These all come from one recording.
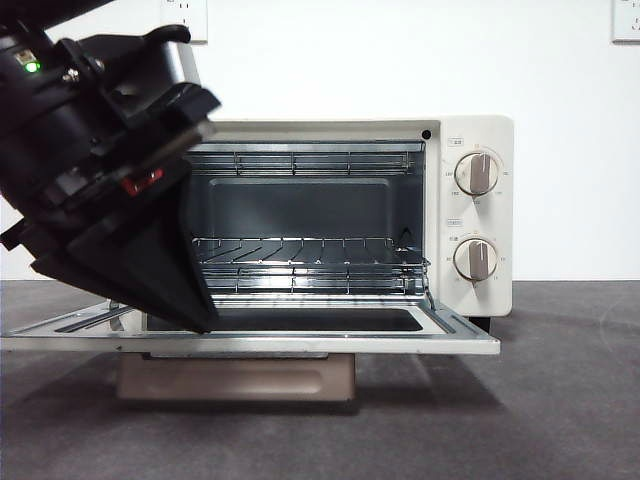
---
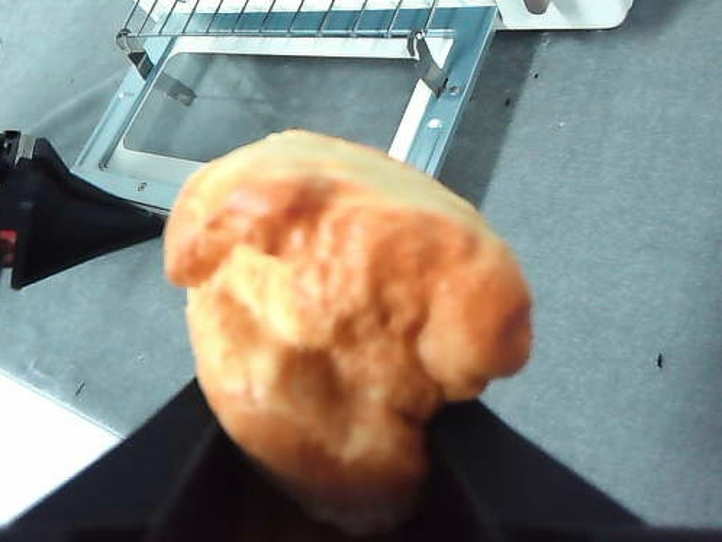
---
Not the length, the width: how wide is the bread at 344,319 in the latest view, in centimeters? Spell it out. five centimetres
